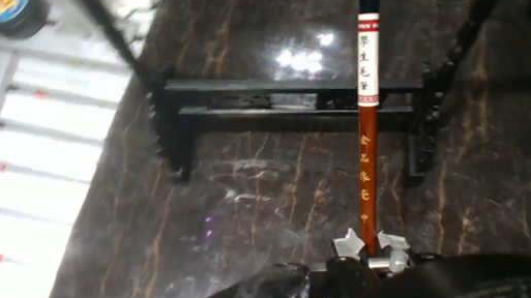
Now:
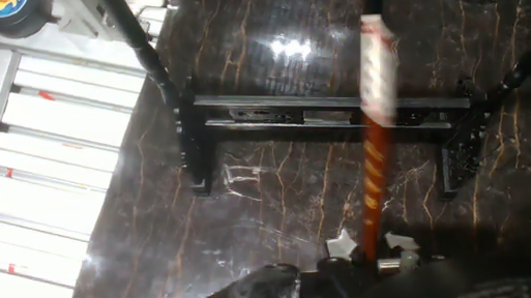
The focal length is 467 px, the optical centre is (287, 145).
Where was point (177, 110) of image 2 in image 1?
[150, 94]
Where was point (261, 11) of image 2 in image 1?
[243, 12]
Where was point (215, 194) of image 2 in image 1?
[193, 183]
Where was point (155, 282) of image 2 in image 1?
[133, 268]
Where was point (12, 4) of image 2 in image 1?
[13, 8]
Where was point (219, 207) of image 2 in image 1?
[196, 195]
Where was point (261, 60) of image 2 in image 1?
[241, 57]
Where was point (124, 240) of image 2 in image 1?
[105, 228]
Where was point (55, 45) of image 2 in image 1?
[51, 46]
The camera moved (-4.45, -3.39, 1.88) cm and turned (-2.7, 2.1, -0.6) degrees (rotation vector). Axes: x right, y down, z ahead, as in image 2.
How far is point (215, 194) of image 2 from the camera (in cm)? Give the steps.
Same point in image 1: (193, 183)
Lens distortion: small
With the camera's turn undone = (193, 183) rotated by (2.7, -2.1, 0.6) degrees = (175, 160)
Shift in x = 175 - 215 = -40 px
Pixels from centre = 175 - 287 = -112 px
Depth = (focal length * move right - pixels from centre * move ahead) / shift = (467 * (-4.45) - (-112) * 1.88) / (-40) = (-2078.15 - (-210.56)) / (-40) = -1867.59 / (-40) = 46.7 cm
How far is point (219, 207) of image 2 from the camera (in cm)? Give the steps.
Same point in image 1: (196, 195)
Lens distortion: small
With the camera's turn undone = (196, 195) rotated by (2.7, -2.1, 0.6) degrees = (178, 172)
Shift in x = 178 - 219 = -41 px
Pixels from centre = 178 - 287 = -109 px
Depth = (focal length * move right - pixels from centre * move ahead) / shift = (467 * (-4.45) - (-109) * 1.88) / (-41) = (-2078.15 - (-204.92)) / (-41) = -1873.23 / (-41) = 45.7 cm
